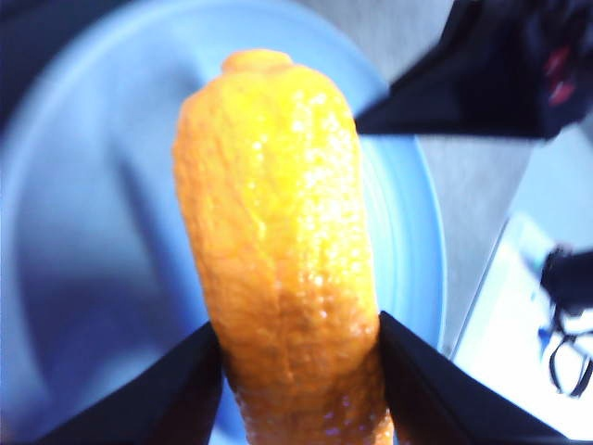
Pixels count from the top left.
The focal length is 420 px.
Tell me the distance between the corn at pixel x=278, y=250 and the spot at x=208, y=410.
Answer: About 4.5 centimetres, straight-line.
dist the spot at x=214, y=314 to the spot at x=438, y=53?
Answer: That's roughly 15.0 centimetres.
The spot at x=358, y=283 is how far from the camera?
Answer: Roughly 9.8 centimetres.
